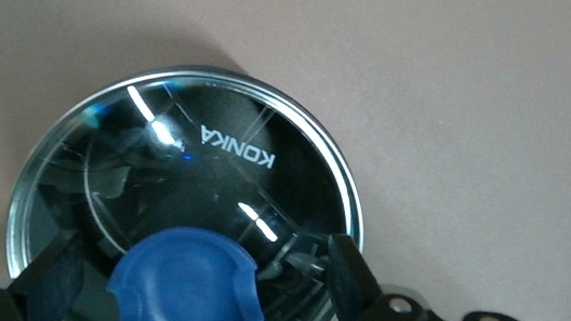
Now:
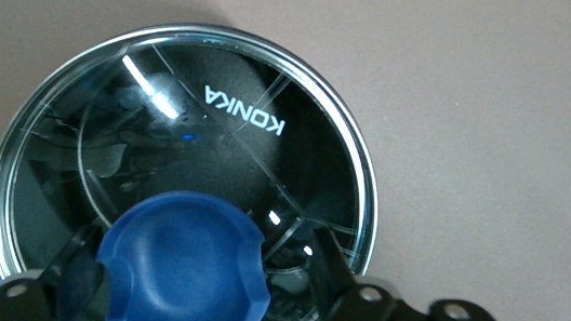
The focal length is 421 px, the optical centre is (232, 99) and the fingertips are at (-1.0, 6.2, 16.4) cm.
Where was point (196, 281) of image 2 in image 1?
[197, 305]
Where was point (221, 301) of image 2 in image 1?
out of view
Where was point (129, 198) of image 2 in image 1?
[133, 218]
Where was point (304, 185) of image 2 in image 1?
[297, 203]
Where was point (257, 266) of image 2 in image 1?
[252, 291]
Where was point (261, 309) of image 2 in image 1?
out of view
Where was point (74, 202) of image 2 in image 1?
[81, 223]
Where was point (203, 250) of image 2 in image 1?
[203, 278]
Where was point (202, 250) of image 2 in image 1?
[202, 278]
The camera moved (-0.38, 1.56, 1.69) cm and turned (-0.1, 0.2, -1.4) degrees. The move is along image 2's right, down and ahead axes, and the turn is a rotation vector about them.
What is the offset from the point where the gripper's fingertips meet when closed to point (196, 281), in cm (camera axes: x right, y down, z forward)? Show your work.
Match in image 1: (197, 305)
Lens distortion: small
Without the rotation = (197, 305) rotated by (0.1, -0.2, 1.4) degrees = (191, 303)
Disparity in y = 303 - 281 = 22 px
Pixels from centre = 303 - 99 = 204 px
Depth = (focal length * move down - pixels from centre * move ahead) / disparity = (421 * 1.56 - 204 * 1.69) / 22 = (656.76 - 344.76) / 22 = 312 / 22 = 14.2 cm
Right of the camera = (x - centre x) * depth / focal length = (196 - 232) * 14.2 / 421 = -1.2 cm
Down from the camera = (y - centre y) * depth / focal length = (281 - 99) * 14.2 / 421 = 6.1 cm
From the fingertips = (right, down, depth) - fingertips = (-1.2, 6.1, 14.2) - (-1.0, 6.2, 16.4) = (-0.2, -0.1, -2.2) cm
Is that point where the fingertips would close? yes
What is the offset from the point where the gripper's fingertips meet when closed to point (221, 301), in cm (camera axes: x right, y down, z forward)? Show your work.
Match in image 1: out of view, so can't triangulate
Depth ≈ 15.0 cm
Right of the camera = (x - centre x) * depth / focal length = (221 - 232) * 15.0 / 421 = -0.4 cm
Down from the camera = (y - centre y) * depth / focal length = (301 - 99) * 15.0 / 421 = 7.2 cm
From the fingertips = (right, down, depth) - fingertips = (-0.4, 7.2, 15.0) - (-1.0, 6.2, 16.4) = (0.6, 1.0, -1.4) cm
Is that point where the fingertips would close? yes
